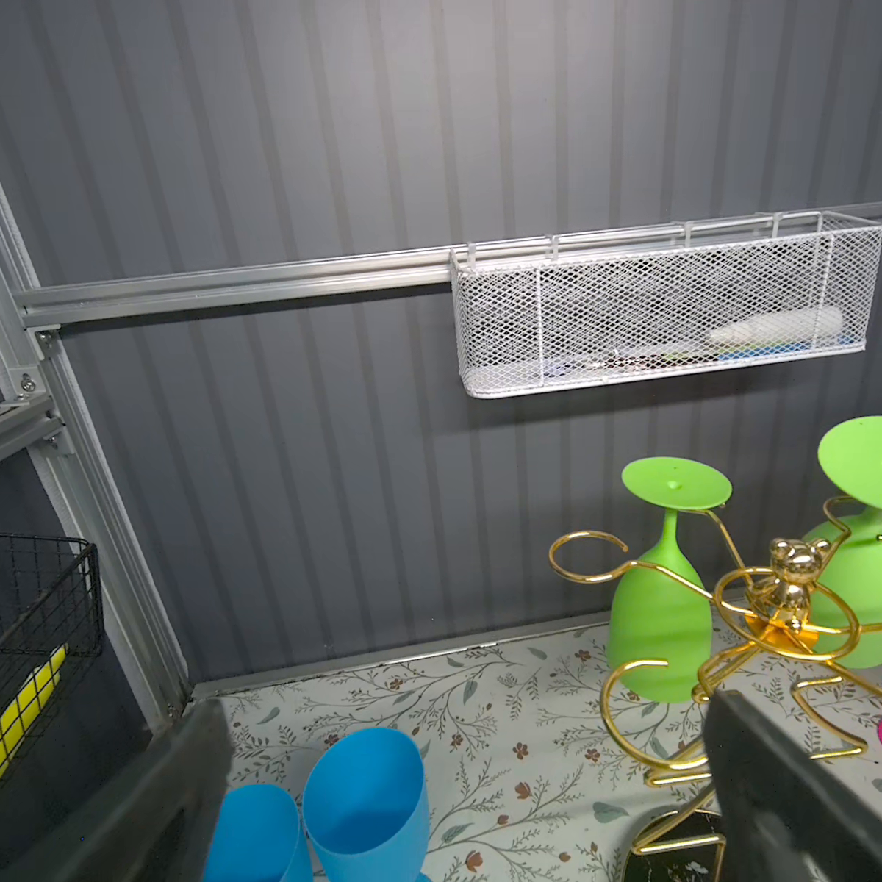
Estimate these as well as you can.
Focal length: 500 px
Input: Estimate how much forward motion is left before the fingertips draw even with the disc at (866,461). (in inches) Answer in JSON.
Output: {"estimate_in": 7.8}
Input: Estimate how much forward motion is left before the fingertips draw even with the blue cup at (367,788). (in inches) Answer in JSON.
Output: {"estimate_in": 6.6}
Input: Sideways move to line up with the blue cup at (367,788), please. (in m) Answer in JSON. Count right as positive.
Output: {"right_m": -0.075}
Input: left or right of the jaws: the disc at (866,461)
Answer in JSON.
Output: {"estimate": "right"}
